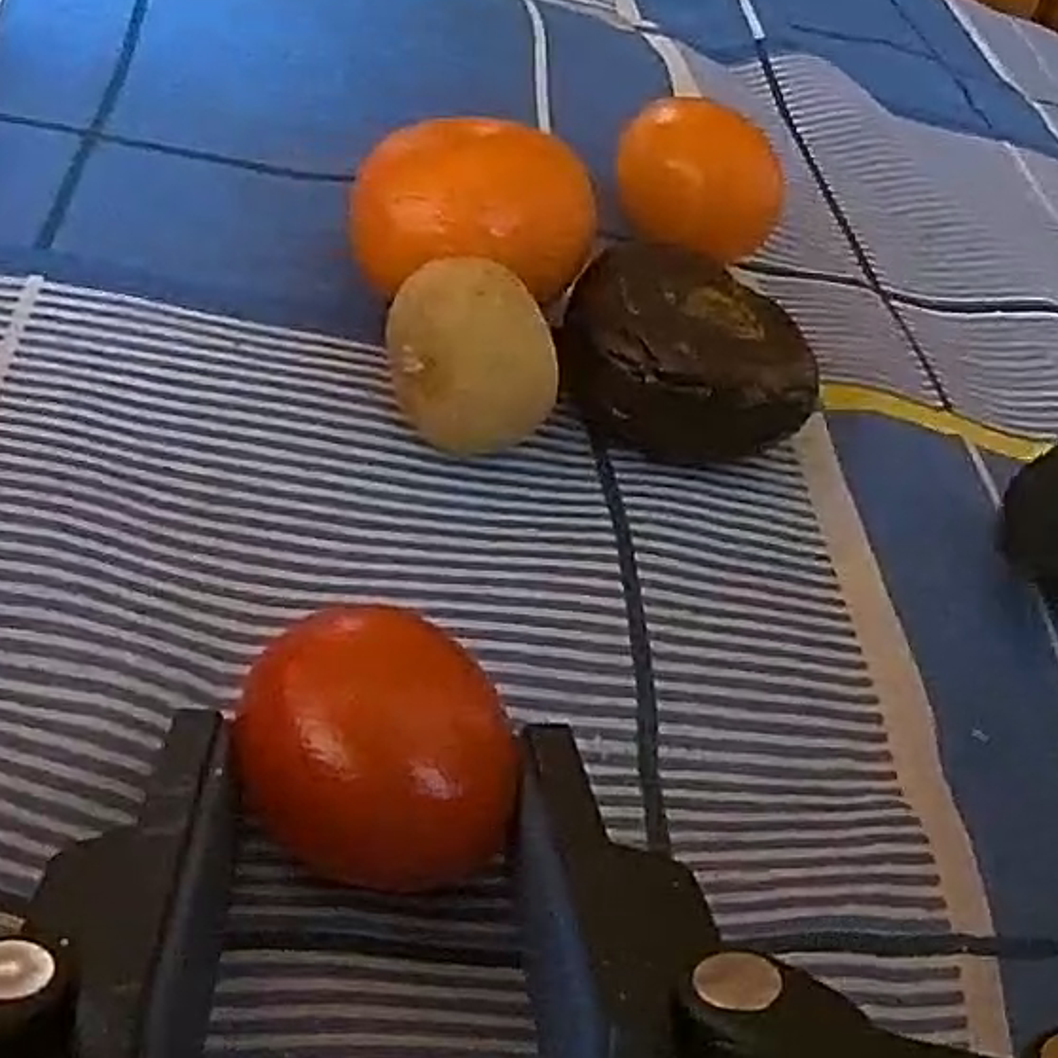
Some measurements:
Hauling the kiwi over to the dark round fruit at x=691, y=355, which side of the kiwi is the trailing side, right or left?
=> left
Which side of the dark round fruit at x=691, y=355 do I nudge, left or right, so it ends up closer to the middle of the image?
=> right
